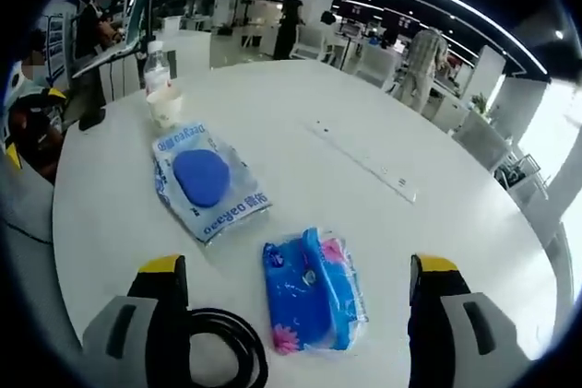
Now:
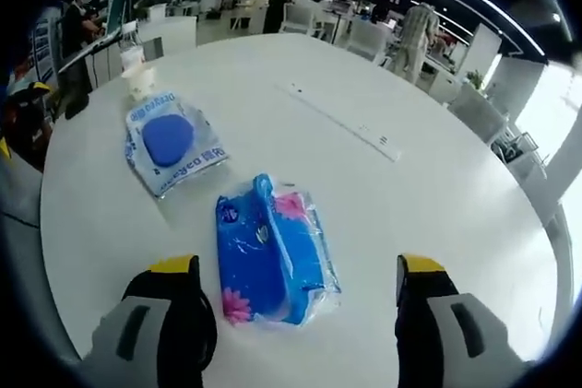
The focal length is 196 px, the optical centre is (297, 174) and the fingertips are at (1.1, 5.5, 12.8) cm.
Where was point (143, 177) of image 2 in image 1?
[181, 217]
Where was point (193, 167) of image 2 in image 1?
[238, 213]
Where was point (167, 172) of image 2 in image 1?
[208, 215]
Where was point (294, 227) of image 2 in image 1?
[334, 270]
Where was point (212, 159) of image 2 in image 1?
[256, 206]
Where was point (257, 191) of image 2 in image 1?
[307, 242]
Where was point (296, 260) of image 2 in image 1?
[340, 297]
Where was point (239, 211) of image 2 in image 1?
[284, 257]
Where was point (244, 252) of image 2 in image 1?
[294, 295]
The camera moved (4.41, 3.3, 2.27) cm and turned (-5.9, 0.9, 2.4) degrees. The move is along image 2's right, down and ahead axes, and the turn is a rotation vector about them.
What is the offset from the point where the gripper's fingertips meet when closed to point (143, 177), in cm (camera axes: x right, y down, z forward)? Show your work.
Same point in image 1: (181, 217)
Lens distortion: too large to triangulate
Depth ≈ 18.2 cm
Right of the camera ≈ -18.7 cm
Down from the camera ≈ 0.4 cm
Offset = (right, down, depth) − fingertips = (-18.7, 0.4, 18.2) − (1.1, 5.5, 12.8) = (-19.8, -5.1, 5.4) cm
Between the fingers? no
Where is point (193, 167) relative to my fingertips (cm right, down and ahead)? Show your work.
Same point in image 1: (238, 213)
Lens distortion: too large to triangulate
Depth ≈ 19.1 cm
Right of the camera ≈ -11.4 cm
Down from the camera ≈ -0.7 cm
Offset = (right, down, depth) − fingertips = (-11.4, -0.7, 19.1) − (1.1, 5.5, 12.8) = (-12.5, -6.2, 6.3) cm
Between the fingers? no
